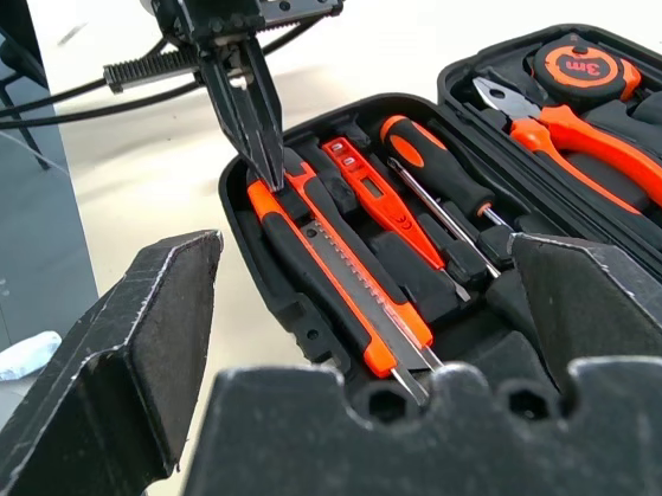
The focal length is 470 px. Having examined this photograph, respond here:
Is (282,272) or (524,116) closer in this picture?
(282,272)

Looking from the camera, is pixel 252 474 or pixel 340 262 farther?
pixel 340 262

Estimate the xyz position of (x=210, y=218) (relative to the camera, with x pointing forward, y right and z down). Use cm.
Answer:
(28.1, -7.1, -1.8)

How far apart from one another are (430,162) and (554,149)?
7.3 cm

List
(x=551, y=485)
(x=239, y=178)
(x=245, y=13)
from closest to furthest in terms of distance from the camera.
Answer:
(x=551, y=485), (x=245, y=13), (x=239, y=178)

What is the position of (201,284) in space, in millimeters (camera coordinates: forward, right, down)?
(91, -24, 7)

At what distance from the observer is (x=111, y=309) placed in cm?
6.4

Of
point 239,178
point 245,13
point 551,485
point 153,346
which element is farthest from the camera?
point 239,178

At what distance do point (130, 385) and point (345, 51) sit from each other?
36.5 centimetres

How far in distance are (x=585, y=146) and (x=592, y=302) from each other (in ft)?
0.730

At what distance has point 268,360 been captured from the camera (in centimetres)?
22.6

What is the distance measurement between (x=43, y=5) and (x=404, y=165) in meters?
0.442

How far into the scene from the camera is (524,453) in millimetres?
42

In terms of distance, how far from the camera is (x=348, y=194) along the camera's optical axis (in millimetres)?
255

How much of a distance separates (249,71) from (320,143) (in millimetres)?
67

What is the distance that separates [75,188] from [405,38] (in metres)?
0.278

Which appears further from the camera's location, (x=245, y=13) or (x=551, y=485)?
(x=245, y=13)

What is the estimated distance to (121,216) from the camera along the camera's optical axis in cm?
28.6

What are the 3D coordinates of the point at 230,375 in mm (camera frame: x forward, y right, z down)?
(51, -11, 14)

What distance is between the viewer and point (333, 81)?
354 mm

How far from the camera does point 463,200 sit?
24.5 cm

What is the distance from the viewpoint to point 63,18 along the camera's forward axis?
0.453m

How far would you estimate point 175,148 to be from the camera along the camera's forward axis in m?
0.320
